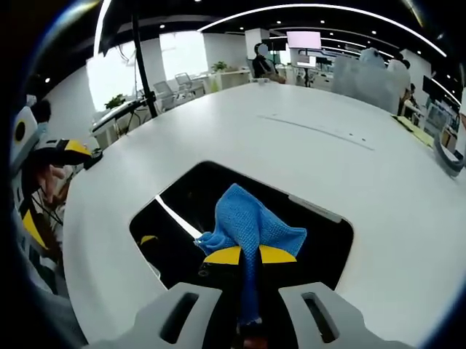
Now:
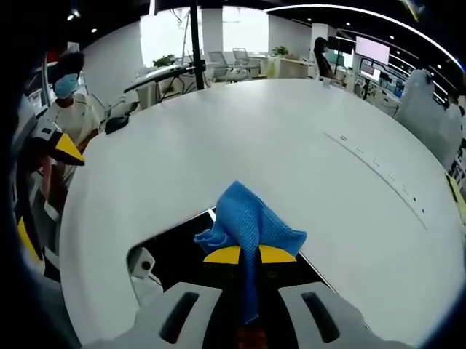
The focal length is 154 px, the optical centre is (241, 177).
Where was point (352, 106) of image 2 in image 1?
[286, 93]
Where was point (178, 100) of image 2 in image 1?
[139, 129]
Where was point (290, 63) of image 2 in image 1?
[231, 75]
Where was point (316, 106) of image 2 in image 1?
[251, 102]
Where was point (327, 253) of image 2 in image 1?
[274, 178]
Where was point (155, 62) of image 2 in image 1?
[107, 105]
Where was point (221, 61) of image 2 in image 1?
[167, 90]
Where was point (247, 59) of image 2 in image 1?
[190, 83]
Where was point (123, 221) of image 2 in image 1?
[121, 212]
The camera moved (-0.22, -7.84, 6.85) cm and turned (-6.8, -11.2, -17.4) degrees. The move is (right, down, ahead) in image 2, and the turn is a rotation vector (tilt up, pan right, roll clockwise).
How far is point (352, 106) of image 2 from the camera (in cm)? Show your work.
Match in image 1: (286, 93)
Lens distortion: too large to triangulate
Estimated depth: about 42.2 cm
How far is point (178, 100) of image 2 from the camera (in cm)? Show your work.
Match in image 1: (139, 129)
Lens distortion: too large to triangulate
Estimated depth: about 44.0 cm
